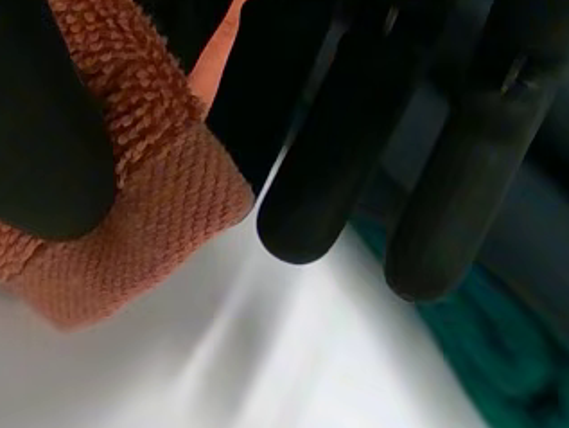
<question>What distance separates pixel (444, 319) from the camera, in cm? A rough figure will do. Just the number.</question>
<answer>27</answer>
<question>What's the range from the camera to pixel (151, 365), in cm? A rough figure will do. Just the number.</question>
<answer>16</answer>
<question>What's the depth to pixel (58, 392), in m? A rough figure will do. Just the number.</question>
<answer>0.14</answer>
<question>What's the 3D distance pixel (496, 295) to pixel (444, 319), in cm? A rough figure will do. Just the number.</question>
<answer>2</answer>
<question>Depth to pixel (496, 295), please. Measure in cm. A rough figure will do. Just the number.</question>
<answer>26</answer>
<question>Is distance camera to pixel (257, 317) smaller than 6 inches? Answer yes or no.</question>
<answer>No.</answer>
